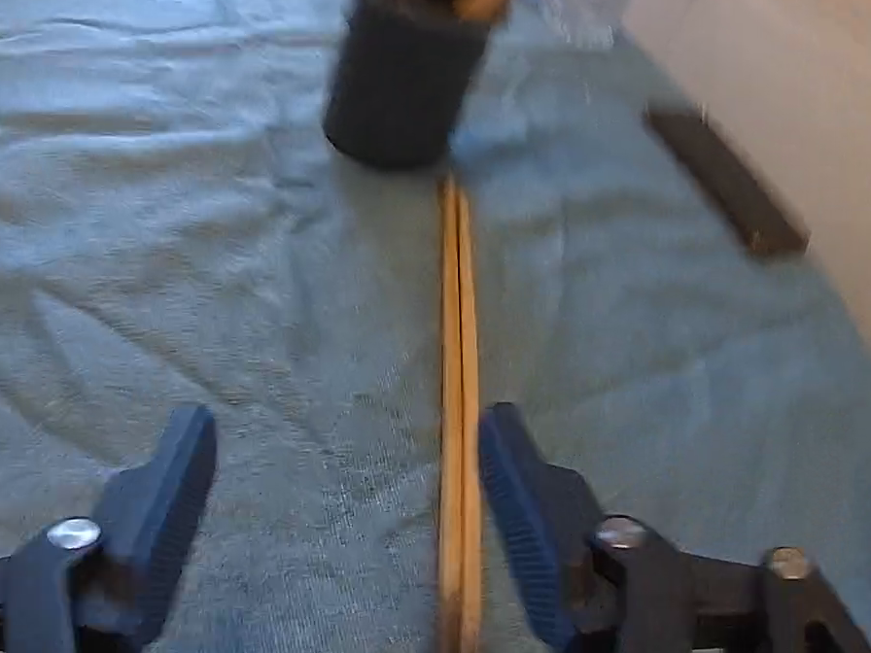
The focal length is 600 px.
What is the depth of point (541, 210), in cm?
32.7
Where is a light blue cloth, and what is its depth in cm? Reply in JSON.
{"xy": [74, 208], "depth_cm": 26.2}
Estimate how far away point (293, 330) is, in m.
0.242
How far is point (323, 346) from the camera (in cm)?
24.0
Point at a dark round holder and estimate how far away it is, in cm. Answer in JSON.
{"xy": [409, 59], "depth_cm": 27.2}
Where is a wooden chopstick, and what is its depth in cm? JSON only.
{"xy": [447, 637], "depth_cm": 16.7}
